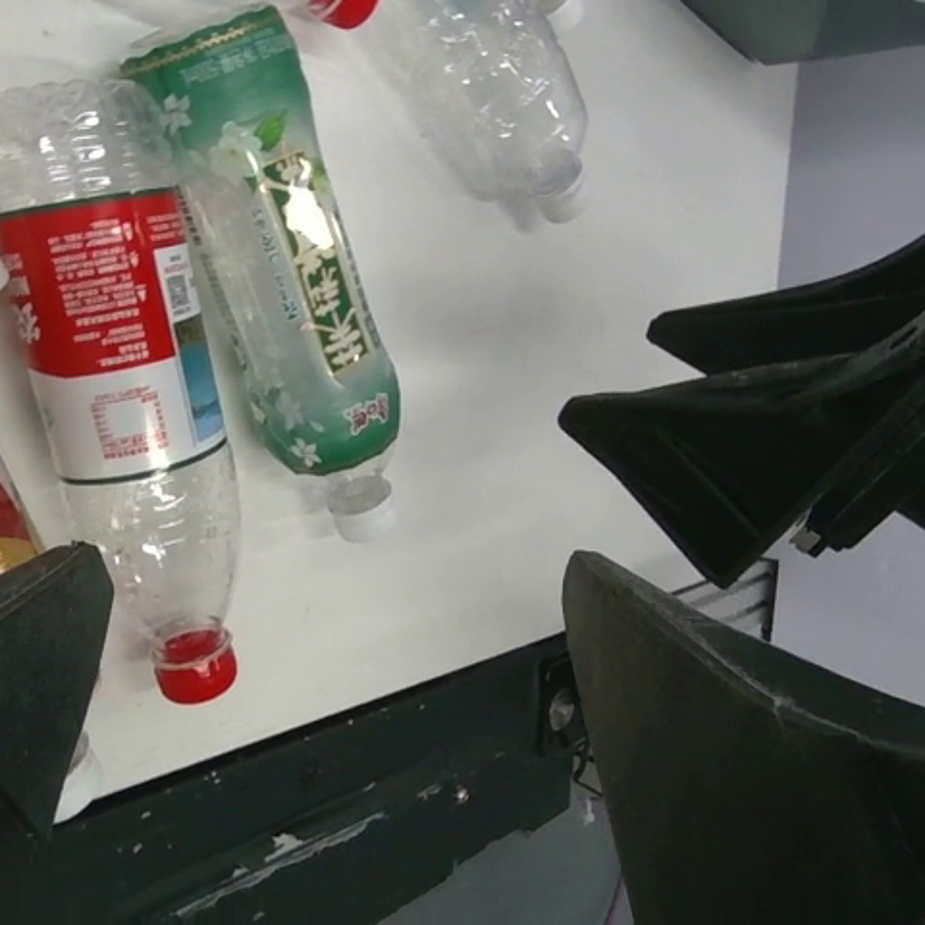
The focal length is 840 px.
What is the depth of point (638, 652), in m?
0.107
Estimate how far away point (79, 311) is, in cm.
26.6
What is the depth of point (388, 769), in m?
0.479
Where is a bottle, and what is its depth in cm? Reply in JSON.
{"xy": [72, 155], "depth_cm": 25.3}
